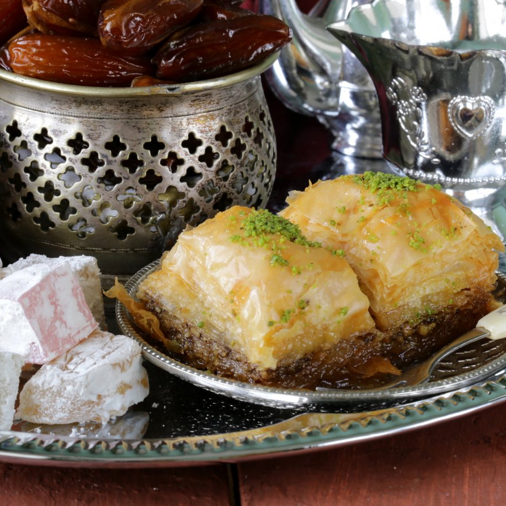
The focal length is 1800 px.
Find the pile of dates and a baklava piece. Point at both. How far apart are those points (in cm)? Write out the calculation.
Pile of dates: pixel (127, 8), depth ~ 49.1 cm
Baklava piece: pixel (261, 302), depth ~ 45.3 cm
Offset across the image ~ 8.4 cm
Depth offset = 49.1 - 45.3 = 3.8 cm
Straight-line distance = sqrt(offset across the image**2 + depth offset**2) = sqrt(8.4**2 + 3.8**2) = 9.2 cm
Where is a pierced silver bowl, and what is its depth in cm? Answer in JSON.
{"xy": [116, 162], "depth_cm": 50.7}
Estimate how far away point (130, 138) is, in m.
0.503
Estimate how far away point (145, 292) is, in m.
0.484
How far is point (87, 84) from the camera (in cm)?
49.6
